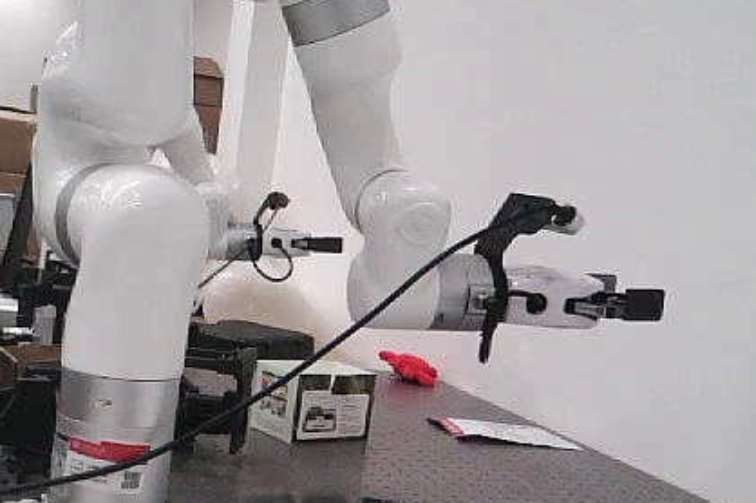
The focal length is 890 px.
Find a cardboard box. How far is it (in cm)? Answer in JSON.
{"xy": [11, 129], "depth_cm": 432.0}
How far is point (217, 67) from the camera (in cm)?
409.2
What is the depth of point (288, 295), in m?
2.345
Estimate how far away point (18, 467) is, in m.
0.843
